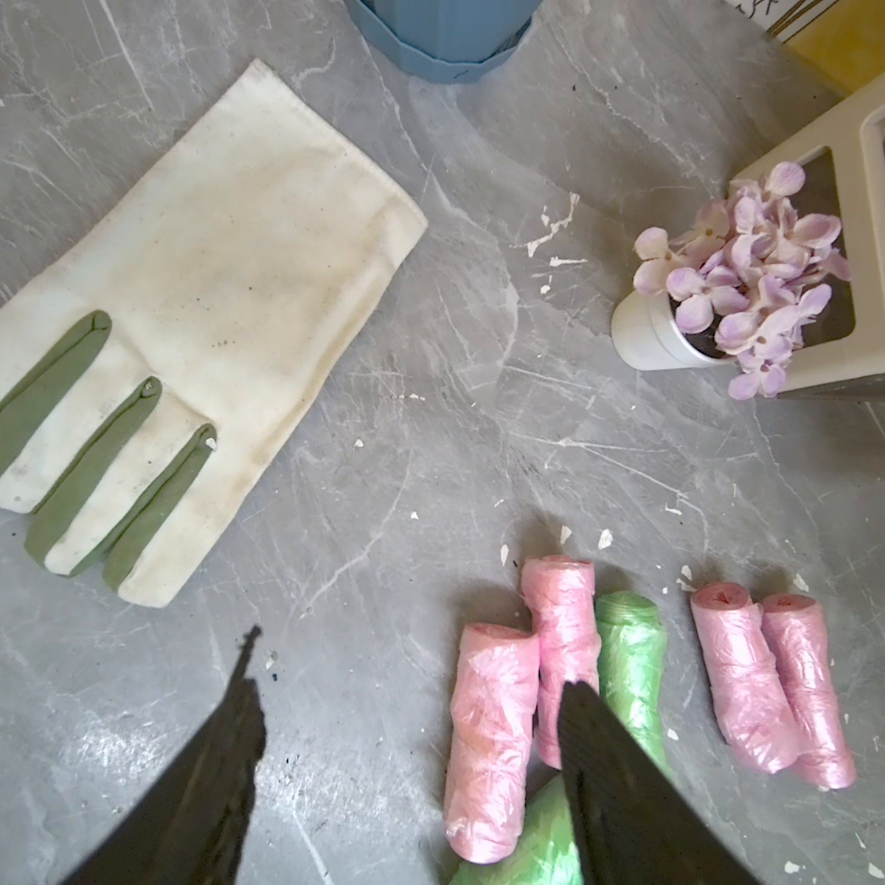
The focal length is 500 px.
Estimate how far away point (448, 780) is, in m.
0.257
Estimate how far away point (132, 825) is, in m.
0.062
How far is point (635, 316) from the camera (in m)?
0.306
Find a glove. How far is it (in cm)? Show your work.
Pixel: (191, 307)
Edges: (29, 513), (357, 148)
Apparent span = √((357 - 29)² + (513 - 148)²) = 491 px
True span ≈ 24.6 cm
Distance from the camera = focal length × true span / apparent span = 500 × 24.6 / 491 = 25.1 cm
